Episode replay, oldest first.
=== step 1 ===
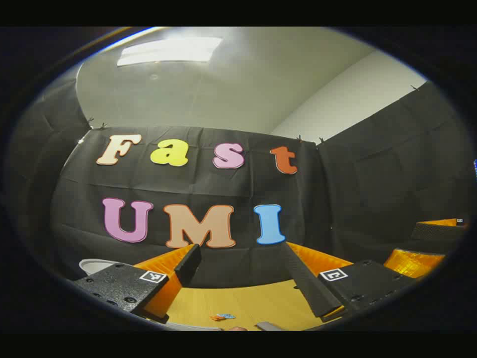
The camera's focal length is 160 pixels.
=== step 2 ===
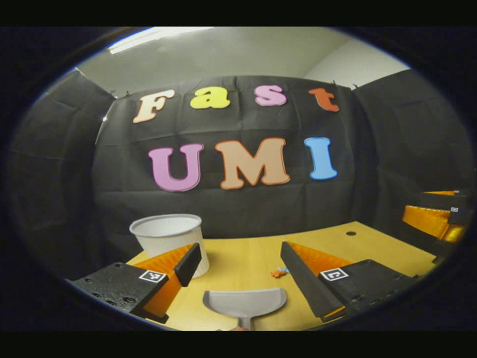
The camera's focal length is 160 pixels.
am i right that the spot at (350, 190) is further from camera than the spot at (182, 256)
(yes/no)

Yes

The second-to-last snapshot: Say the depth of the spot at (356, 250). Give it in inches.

Roughly 23 inches

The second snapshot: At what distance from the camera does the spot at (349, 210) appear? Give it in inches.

Roughly 28 inches

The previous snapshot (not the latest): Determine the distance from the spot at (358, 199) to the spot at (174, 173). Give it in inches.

Roughly 42 inches

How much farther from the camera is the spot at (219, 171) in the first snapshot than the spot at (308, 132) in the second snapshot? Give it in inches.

6 inches

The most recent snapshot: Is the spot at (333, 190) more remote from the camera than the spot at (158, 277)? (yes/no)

Yes

